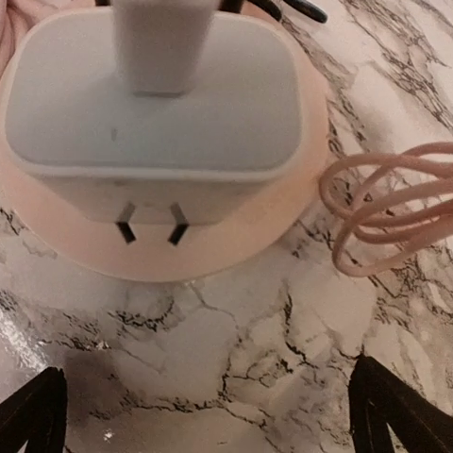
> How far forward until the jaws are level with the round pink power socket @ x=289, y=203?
Still 1.6 cm.
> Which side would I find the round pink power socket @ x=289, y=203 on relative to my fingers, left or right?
Going by the photo, right.
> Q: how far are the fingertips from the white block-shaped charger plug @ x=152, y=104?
8.7 cm.
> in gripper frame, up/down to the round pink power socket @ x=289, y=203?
It's 5.6 cm up.
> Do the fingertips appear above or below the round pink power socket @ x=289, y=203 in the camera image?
The fingertips appear below the round pink power socket @ x=289, y=203 in the camera image.
